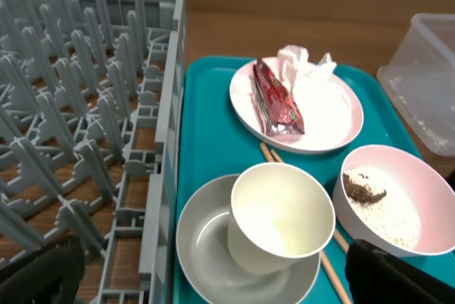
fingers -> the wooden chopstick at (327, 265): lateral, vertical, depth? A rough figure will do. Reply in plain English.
The move is 106 millimeters to the right, 139 millimeters down and 116 millimeters forward.

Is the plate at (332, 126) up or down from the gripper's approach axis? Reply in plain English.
For pointing at the plate at (332, 126), the required vertical shift in the gripper's own frame is down.

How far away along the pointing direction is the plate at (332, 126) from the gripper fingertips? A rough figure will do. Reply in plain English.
About 285 millimeters along the axis.

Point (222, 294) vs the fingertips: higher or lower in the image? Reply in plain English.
In the image, point (222, 294) appears lower than the fingertips.

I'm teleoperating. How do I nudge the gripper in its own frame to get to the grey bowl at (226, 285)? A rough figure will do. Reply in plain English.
In the end effector's own frame, reaching the grey bowl at (226, 285) takes a move of 9 millimeters to the right, 140 millimeters down and 95 millimeters forward.

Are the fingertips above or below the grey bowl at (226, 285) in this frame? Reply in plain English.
The fingertips appear above the grey bowl at (226, 285) in the frame.

